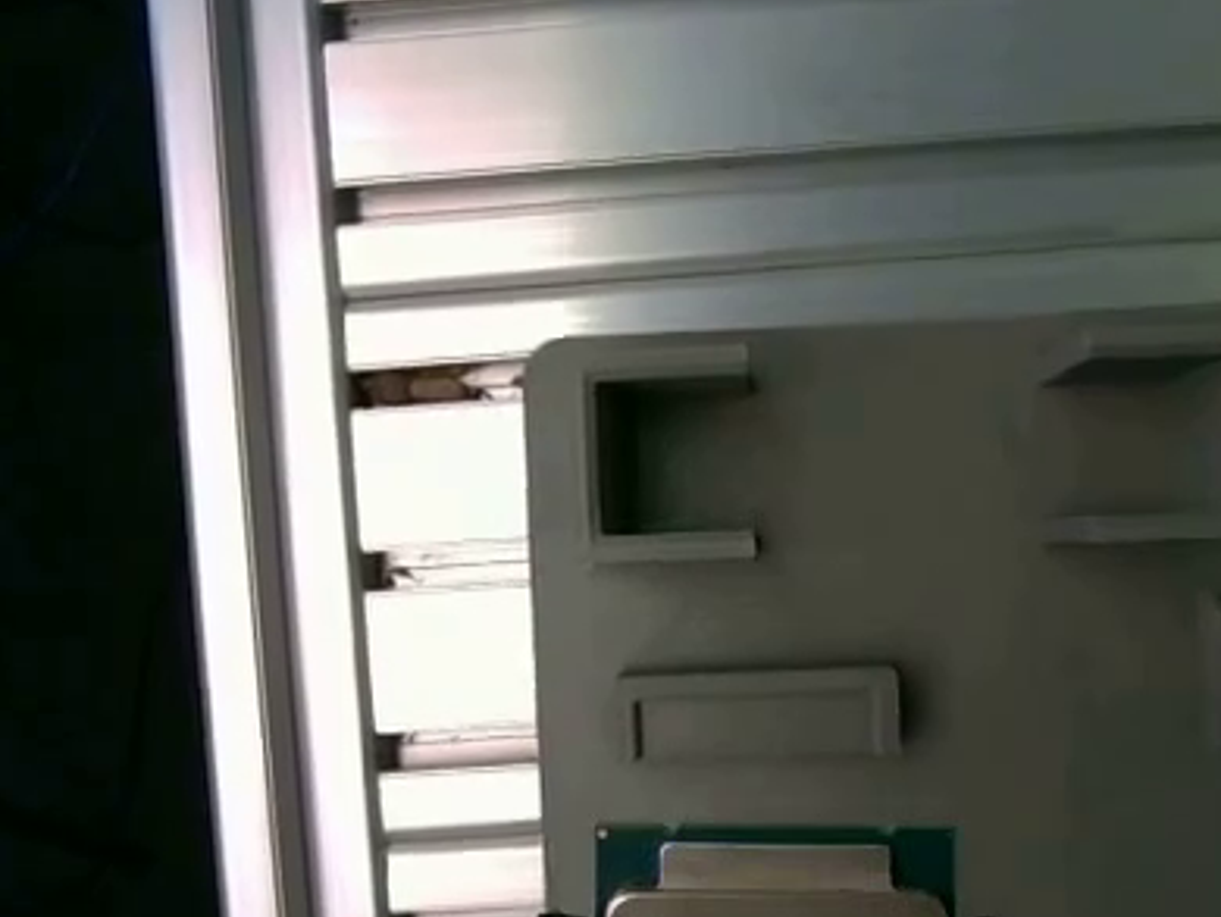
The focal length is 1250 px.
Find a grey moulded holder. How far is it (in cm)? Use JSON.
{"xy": [1147, 405], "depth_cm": 25.8}
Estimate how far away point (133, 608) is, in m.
1.109
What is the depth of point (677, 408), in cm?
26.1
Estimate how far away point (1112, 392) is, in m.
0.258
